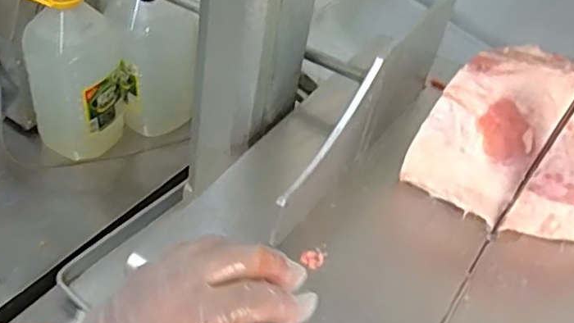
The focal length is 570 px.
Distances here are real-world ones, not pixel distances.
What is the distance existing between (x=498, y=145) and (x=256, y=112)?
187mm

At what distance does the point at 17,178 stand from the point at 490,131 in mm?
827

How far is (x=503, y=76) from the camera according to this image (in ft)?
1.412

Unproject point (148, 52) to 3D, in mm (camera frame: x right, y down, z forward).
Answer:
(-248, -192, 976)

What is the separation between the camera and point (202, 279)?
0.307 meters

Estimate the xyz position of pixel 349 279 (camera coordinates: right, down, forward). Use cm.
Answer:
(4.0, 8.1, 39.4)

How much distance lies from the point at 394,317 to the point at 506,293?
0.086 meters

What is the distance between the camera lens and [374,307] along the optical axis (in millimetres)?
379

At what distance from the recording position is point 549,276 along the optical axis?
427 mm

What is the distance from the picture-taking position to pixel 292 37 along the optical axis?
47.7 cm

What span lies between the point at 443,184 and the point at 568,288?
0.107 metres

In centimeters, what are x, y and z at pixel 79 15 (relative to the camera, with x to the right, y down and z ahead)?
(-32.6, -22.9, 85.5)

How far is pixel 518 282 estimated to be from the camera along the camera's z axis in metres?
0.419

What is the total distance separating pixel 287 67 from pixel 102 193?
62.9 centimetres

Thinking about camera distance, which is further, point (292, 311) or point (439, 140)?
point (439, 140)

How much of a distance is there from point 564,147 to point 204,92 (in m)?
0.273

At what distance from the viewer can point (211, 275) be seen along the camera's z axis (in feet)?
1.021

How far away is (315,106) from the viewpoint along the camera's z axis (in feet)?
1.813

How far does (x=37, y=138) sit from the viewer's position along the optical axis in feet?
3.377
